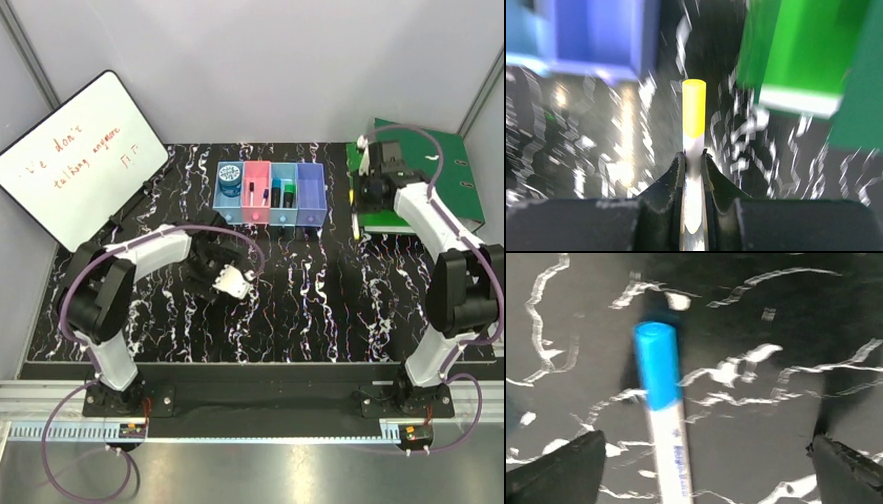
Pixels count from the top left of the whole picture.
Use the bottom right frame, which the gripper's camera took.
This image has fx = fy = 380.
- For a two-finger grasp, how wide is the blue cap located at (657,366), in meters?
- Approx. 0.014 meters
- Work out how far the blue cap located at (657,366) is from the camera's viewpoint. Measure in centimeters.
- Approx. 13.3 centimeters
